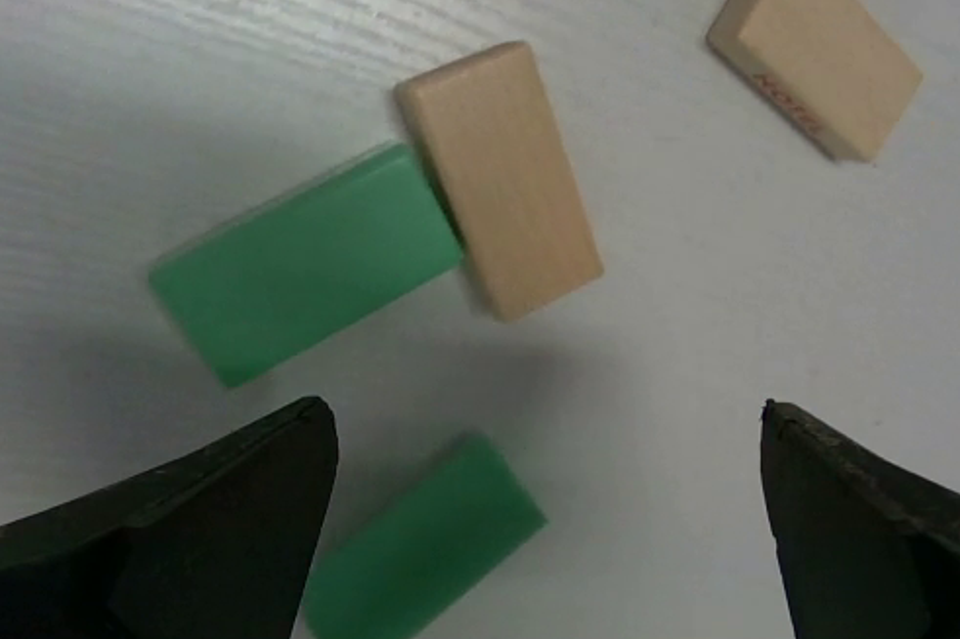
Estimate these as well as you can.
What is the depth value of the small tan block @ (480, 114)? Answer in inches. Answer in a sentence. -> From the viewpoint of this photo, the small tan block @ (480, 114) is 6.7 inches away.
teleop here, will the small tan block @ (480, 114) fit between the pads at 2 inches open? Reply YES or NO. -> YES
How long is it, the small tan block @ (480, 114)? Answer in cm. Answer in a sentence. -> The maximum extent of the small tan block @ (480, 114) is roughly 5.9 centimetres.
